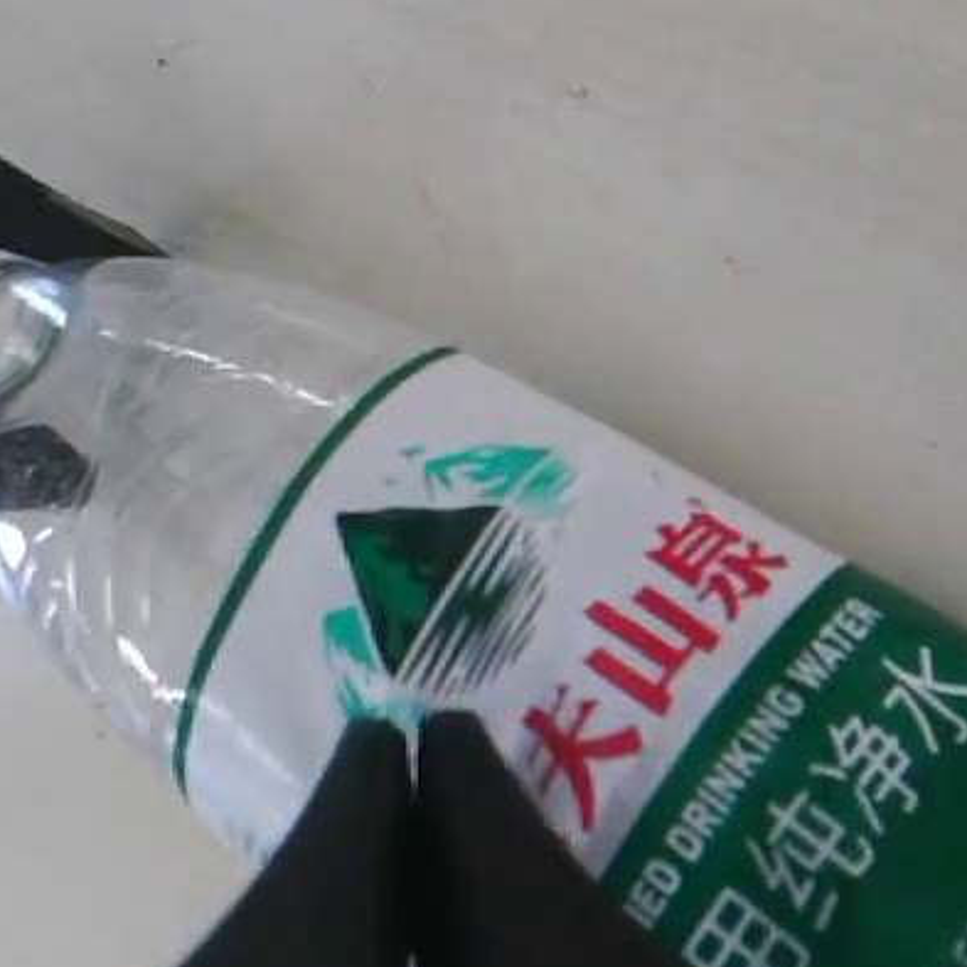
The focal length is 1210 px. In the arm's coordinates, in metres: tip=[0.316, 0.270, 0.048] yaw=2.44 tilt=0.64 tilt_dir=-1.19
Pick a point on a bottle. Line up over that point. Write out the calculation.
Bottle: at (872, 778)
Spot straight below the gripper: (624, 689)
Gap right in the picture ~ 0.040 m
Gap up in the picture ~ 0.008 m (measured in the arm's xy plane; from this camera angle, the point appears below the landing spot)
Picture right, in the arm's axes = (cos(yaw), sin(yaw)) = (cos(2.44), sin(2.44)) = (-0.764, 0.645)
Picture up, in the arm's axes = (-sin(yaw), cos(yaw)) = (-0.645, -0.764)
Move = gap right * picture right + gap up * picture up = 0.040 * (-0.764, 0.645) + 0.008 * (-0.645, -0.764) = (-0.036, 0.020) m
Target = tip + move = (0.316, 0.270) + (-0.036, 0.020) = (0.280, 0.290) m
Distance to move = sqrt((-0.036)**2 + 0.020**2) = 0.041 m
Lined up already (within 0.02 m)? 0.041 >= 0.02, so no
